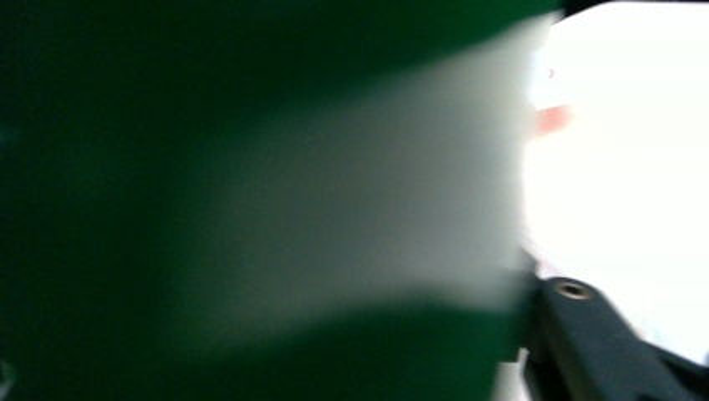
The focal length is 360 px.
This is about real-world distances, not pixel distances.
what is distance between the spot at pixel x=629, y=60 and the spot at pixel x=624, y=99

0.08 m

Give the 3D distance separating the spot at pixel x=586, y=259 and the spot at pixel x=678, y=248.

0.04 m

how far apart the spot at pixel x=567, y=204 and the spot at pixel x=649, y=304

0.08 m

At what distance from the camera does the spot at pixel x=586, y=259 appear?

0.19 m

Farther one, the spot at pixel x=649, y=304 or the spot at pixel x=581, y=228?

the spot at pixel x=581, y=228

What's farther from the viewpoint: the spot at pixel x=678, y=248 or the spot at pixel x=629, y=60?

the spot at pixel x=629, y=60

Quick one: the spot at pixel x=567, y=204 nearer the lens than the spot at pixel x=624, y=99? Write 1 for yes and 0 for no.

1

